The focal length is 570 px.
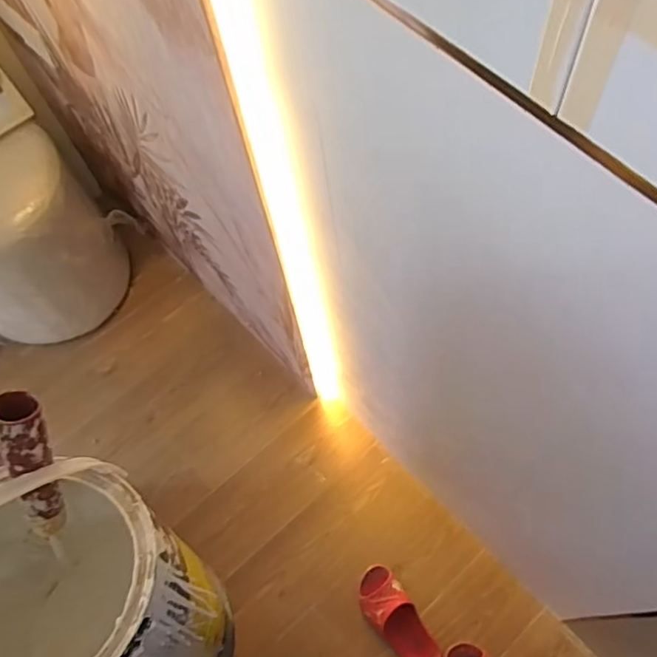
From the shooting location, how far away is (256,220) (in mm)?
1101

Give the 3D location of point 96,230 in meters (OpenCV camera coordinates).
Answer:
(-0.608, -0.243, 1.684)

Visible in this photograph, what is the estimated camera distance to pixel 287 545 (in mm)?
1413

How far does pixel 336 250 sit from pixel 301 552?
0.832m

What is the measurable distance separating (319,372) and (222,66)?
33.72 inches

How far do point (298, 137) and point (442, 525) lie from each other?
3.398 feet

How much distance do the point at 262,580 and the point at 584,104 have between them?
129.1 centimetres

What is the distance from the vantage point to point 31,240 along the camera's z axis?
1503mm

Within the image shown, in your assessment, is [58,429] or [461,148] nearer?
[461,148]

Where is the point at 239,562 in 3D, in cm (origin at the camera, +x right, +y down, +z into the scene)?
(-21.4, 58.9, 137.4)

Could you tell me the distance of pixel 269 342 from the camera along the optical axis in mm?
1636

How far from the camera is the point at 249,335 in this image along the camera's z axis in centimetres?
171.9

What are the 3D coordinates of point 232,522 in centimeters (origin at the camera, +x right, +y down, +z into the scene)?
(-23.8, 50.9, 144.7)

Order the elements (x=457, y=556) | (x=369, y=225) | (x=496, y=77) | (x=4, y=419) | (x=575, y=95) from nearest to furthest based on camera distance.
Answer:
(x=4, y=419)
(x=575, y=95)
(x=496, y=77)
(x=369, y=225)
(x=457, y=556)

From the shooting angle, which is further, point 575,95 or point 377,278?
point 377,278

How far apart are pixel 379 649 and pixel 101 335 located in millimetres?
1255

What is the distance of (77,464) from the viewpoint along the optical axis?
0.367 metres

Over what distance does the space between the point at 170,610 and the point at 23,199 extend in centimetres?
136.2

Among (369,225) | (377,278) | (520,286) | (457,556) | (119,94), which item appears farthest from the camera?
(457,556)

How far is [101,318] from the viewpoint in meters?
1.870

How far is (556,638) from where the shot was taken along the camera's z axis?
48.33 inches

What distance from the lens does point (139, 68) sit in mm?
1007

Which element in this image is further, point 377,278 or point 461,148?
point 377,278
